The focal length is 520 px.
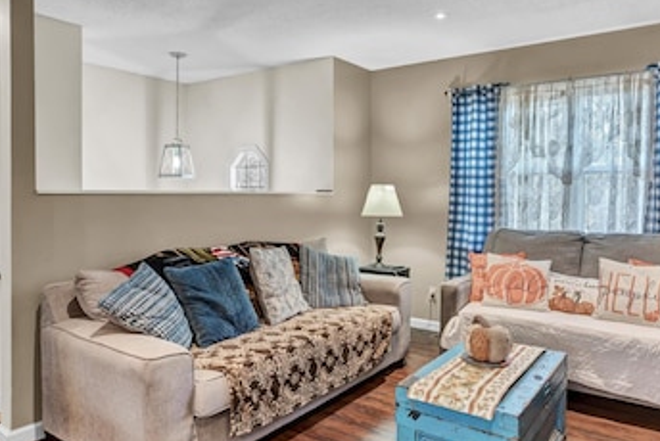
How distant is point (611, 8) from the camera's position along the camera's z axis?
322 cm

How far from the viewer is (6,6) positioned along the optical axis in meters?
2.47

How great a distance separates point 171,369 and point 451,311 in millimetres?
1945

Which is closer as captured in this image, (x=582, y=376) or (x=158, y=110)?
(x=582, y=376)

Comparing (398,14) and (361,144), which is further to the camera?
(361,144)

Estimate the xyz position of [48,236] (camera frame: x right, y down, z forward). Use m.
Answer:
(-1.40, 0.08, 2.64)

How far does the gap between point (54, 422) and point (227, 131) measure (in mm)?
3356

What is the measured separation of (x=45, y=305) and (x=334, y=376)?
152 cm

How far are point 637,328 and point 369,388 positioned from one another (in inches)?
63.6

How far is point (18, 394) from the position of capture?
2594mm

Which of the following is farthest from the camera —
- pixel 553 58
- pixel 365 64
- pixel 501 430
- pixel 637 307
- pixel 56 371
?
pixel 365 64

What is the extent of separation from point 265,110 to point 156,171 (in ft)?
4.62

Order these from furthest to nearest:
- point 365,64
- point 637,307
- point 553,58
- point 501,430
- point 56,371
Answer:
point 365,64
point 553,58
point 637,307
point 56,371
point 501,430

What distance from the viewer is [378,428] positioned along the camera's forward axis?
2.78 meters

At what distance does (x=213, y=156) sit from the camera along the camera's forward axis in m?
5.42

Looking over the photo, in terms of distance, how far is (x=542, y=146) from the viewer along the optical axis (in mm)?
3979

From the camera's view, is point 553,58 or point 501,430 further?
point 553,58

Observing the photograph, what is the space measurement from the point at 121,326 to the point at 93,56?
3132mm

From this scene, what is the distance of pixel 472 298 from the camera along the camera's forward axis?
357 centimetres

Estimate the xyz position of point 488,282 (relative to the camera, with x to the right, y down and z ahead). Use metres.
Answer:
(1.08, 0.42, 3.53)

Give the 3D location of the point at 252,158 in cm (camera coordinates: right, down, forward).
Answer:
(-75, -62, 509)

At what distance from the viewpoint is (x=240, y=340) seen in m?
2.73

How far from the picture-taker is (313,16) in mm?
3466
